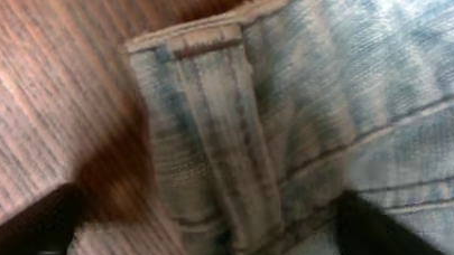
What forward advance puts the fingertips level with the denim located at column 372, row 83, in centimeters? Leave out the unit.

1.2

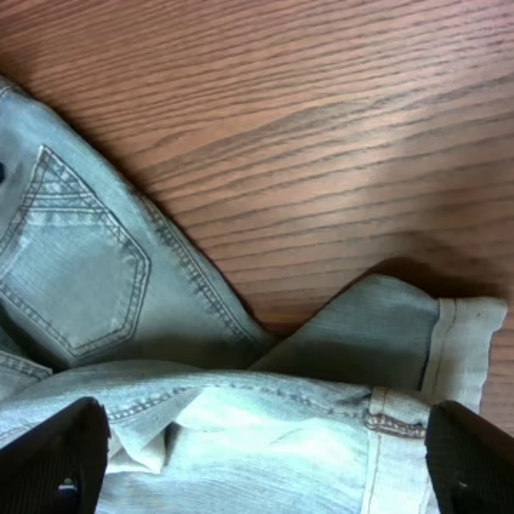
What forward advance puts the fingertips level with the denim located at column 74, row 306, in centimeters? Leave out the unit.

23.3

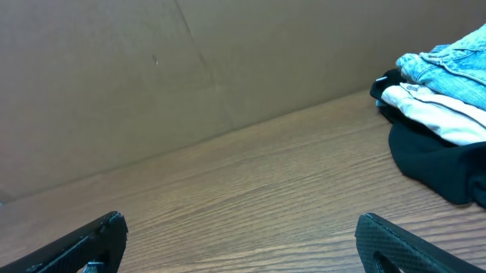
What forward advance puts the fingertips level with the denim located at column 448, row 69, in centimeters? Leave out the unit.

29.5

